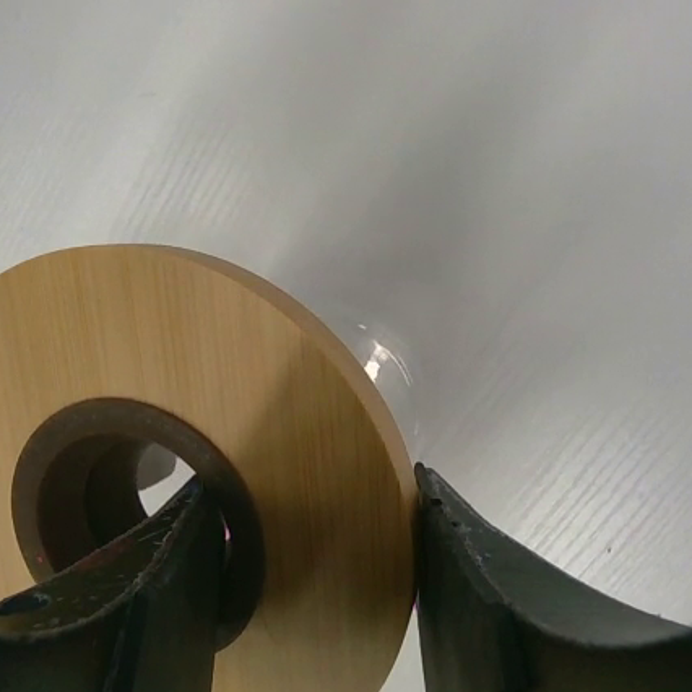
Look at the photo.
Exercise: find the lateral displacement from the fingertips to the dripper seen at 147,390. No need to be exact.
Approximately 3 centimeters left.
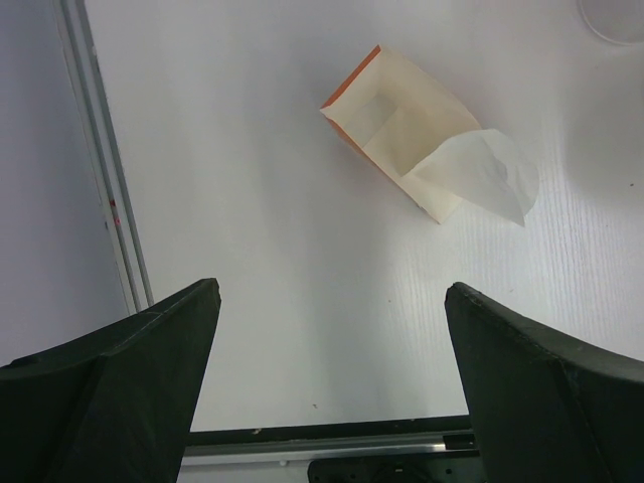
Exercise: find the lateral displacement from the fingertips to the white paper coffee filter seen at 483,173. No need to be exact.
Approximately 11 centimeters right.
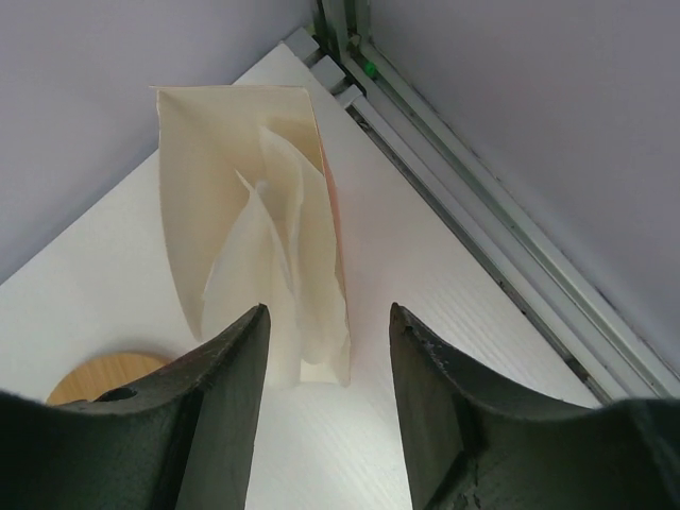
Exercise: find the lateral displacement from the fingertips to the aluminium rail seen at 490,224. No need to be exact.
Approximately 10 centimeters right.
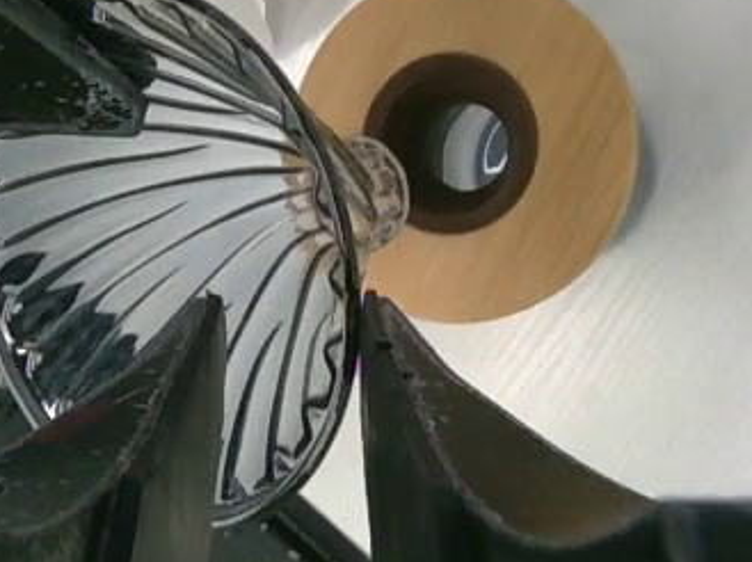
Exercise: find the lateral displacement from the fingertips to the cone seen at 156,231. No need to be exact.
Approximately 3 centimeters left.
